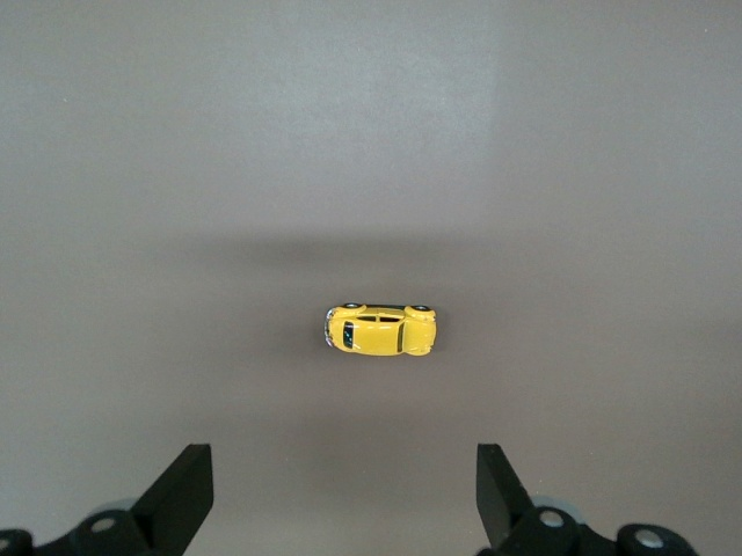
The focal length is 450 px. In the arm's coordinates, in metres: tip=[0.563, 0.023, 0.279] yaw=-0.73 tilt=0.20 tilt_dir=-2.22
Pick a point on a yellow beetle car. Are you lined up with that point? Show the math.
Yellow beetle car: pixel (356, 329)
Going straight down, the gripper lands at: (358, 263)
Gap right in the picture: about -0.003 m
Gap up in the picture: about -0.055 m
Picture right, in the arm's axes = (cos(yaw), sin(yaw)) = (cos(-0.73), sin(-0.73)) = (0.745, -0.667)
Picture up, in the arm's axes = (-sin(yaw), cos(yaw)) = (0.667, 0.745)
Move = gap right * picture right + gap up * picture up = -0.003 * (0.745, -0.667) + (-0.055) * (0.667, 0.745) = (-0.039, -0.039) m
Goal = tip + move = (0.563, 0.023) + (-0.039, -0.039) = (0.524, -0.016) m
Distance to move = sqrt((-0.039)^2 + (-0.039)^2) = 0.055 m
Lined up (within 0.02 m)? 0.055 >= 0.02, so no
